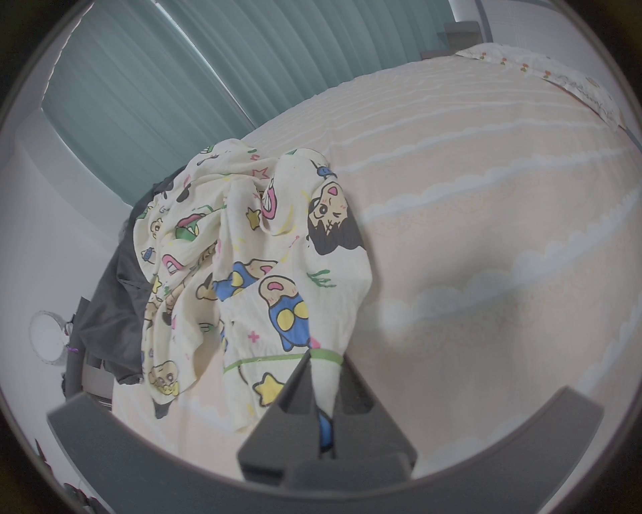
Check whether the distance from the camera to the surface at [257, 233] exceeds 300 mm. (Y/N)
N
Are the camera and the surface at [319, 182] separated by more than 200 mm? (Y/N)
N
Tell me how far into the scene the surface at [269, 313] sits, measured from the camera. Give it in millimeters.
105 mm
